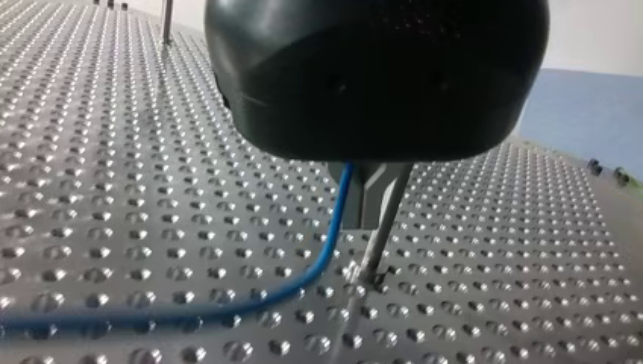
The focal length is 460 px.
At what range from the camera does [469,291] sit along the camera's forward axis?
22.2cm

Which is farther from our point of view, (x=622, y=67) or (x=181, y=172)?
(x=622, y=67)

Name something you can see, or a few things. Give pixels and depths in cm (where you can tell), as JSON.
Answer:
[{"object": "thin post", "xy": [376, 246], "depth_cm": 20.5}, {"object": "blue cable", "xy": [319, 263]}]

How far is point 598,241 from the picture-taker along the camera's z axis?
0.334 meters

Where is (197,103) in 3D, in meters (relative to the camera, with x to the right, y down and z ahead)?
(-0.109, -0.078, 0.391)

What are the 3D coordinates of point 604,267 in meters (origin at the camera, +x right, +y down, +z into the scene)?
(0.177, 0.046, 0.295)

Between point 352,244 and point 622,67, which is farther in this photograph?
point 622,67

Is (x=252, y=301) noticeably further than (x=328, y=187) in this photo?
No

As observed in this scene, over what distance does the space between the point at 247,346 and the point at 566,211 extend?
1.045 feet

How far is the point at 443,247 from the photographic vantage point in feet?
0.852

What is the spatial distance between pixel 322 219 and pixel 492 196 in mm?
174

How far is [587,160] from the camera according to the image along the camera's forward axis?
65.2 centimetres

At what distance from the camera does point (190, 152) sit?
0.292 metres

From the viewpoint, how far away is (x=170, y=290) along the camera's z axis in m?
0.170

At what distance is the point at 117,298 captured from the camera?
15.9 centimetres

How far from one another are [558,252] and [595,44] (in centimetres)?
80.0

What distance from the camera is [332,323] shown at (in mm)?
175

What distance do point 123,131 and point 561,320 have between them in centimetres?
27.3
